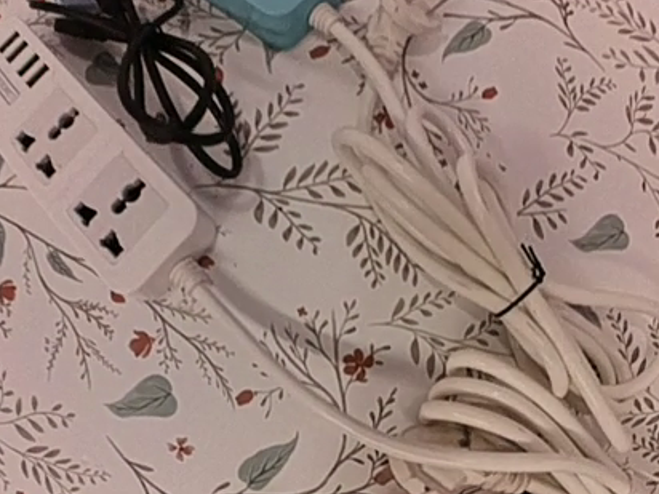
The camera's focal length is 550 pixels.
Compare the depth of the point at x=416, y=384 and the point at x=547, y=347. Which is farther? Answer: point at x=416, y=384
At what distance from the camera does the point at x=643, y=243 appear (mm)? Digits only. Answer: 239
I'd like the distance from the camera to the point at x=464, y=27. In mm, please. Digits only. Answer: 257
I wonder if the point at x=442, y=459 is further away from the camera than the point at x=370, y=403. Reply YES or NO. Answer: NO
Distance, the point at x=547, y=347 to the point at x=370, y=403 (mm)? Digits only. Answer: 80
